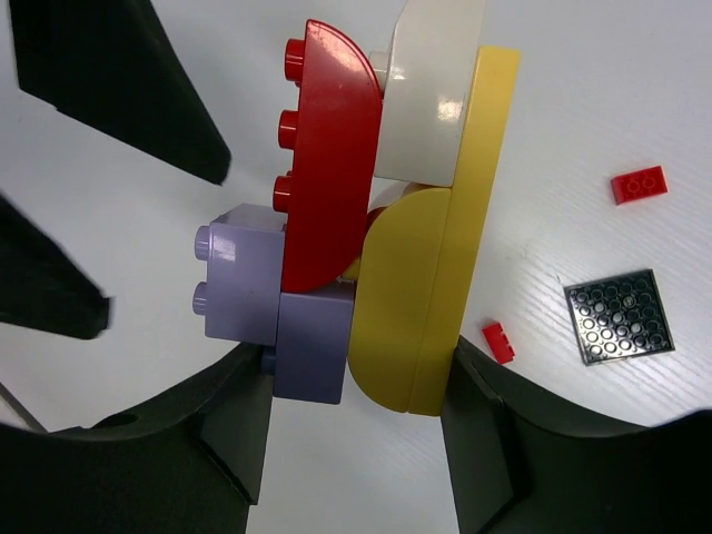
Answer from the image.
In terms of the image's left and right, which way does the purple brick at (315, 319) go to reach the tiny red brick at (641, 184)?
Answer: right
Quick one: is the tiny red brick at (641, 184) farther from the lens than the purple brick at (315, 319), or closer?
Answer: farther
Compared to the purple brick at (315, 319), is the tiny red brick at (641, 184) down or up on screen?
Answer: up
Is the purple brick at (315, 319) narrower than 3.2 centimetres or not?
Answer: yes
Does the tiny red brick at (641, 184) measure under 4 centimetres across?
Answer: yes
